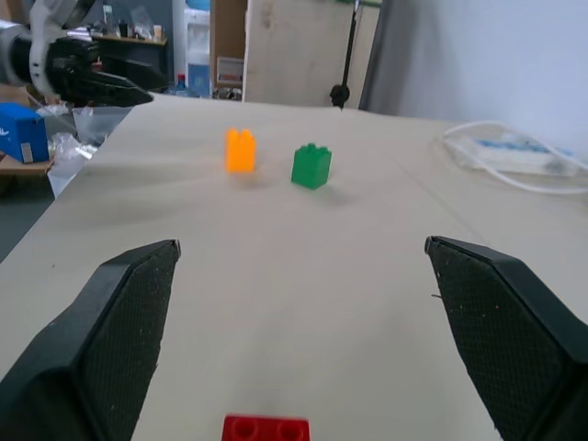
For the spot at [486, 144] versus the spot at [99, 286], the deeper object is the spot at [486, 144].
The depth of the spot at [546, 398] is 6 cm.
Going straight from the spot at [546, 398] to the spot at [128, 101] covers 40 cm.
